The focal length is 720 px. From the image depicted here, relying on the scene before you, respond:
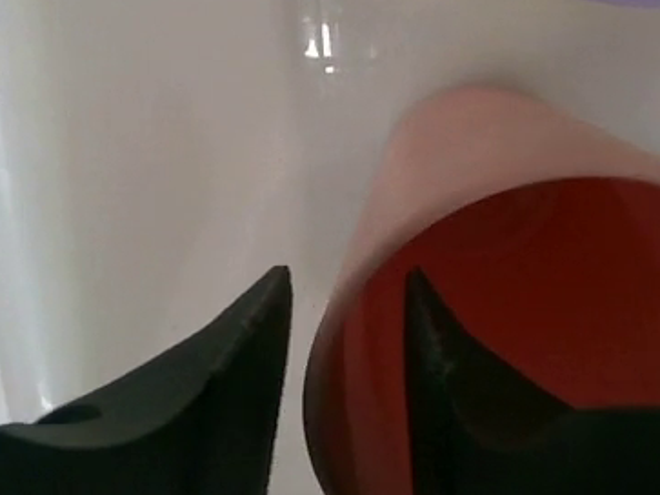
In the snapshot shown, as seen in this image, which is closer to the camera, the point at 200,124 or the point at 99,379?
the point at 200,124

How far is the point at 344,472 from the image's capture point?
0.132 m

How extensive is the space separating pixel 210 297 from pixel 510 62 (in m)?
0.135

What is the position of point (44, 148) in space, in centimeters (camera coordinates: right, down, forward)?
(-9.9, -3.5, 25.1)

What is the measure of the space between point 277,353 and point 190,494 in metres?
0.055

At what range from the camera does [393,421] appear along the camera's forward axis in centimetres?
14.9

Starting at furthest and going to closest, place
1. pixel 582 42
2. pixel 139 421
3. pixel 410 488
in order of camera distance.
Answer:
pixel 582 42, pixel 410 488, pixel 139 421

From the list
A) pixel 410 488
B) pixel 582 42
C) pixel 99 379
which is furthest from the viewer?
pixel 99 379

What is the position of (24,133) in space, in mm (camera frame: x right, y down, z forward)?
(-105, -39, 249)

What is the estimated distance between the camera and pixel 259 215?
252mm

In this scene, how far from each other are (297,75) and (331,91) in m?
0.012

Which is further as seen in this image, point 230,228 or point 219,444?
point 230,228

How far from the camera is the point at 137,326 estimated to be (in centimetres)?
27.6

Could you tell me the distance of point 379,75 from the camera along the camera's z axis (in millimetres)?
226

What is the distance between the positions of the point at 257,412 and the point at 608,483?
0.258ft

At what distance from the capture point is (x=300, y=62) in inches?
8.95

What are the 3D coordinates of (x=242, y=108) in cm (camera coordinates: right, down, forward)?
(-2.9, -4.6, 23.7)

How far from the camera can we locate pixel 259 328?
10.9 centimetres

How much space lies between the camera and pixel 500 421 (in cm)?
7.3

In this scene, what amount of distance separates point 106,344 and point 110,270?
3.2cm

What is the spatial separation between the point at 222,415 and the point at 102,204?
7.43 inches

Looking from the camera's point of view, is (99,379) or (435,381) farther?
(99,379)

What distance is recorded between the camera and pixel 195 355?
98 mm
